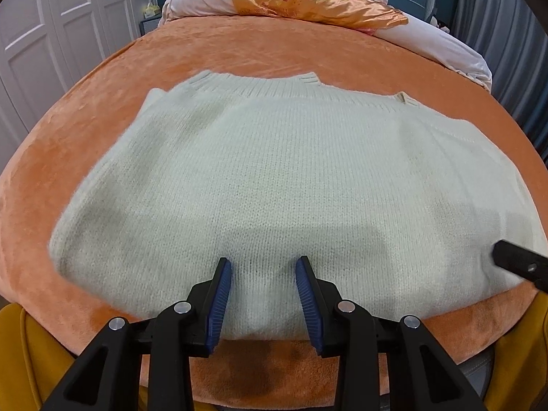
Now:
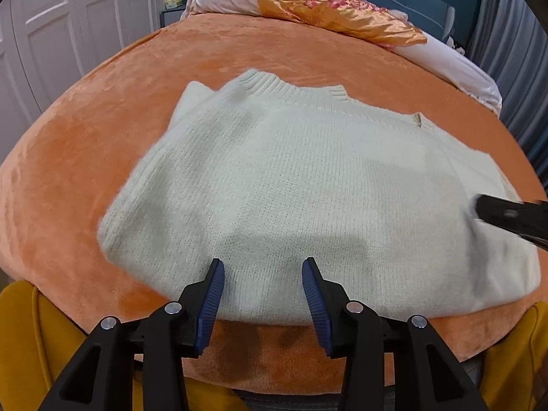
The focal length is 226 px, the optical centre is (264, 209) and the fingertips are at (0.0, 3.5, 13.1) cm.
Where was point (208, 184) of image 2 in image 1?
[154, 196]
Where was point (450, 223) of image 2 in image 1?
[444, 204]
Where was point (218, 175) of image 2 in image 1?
[163, 186]
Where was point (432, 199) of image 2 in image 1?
[424, 180]
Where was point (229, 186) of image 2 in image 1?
[176, 196]
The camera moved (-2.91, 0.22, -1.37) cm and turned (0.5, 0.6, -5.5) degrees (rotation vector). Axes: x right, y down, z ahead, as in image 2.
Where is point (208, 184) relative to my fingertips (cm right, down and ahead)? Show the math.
Same point in image 1: (154, 196)
Lens distortion: too large to triangulate
Depth by eye ≈ 13.4 cm
Right of the camera = (x − centre x) × depth / focal length = (208 − 264) × 13.4 / 226 = -3.3 cm
Down from the camera = (y − centre y) × depth / focal length = (184 − 209) × 13.4 / 226 = -1.5 cm
From the fingertips = (right, down, depth) − fingertips = (-3.3, -1.5, 13.4) − (0.0, 3.5, 13.1) = (-3.3, -5.0, 0.3) cm
Between the fingers? no
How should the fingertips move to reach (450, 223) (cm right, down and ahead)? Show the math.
Same point in image 1: (444, 204)
Lens distortion: too large to triangulate
Depth by eye ≈ 14.0 cm
Right of the camera ≈ 15.6 cm
Down from the camera ≈ 1.1 cm
From the fingertips = (right, down, depth) − fingertips = (15.6, 1.1, 14.0) − (0.0, 3.5, 13.1) = (15.6, -2.4, 0.9) cm
Between the fingers? no
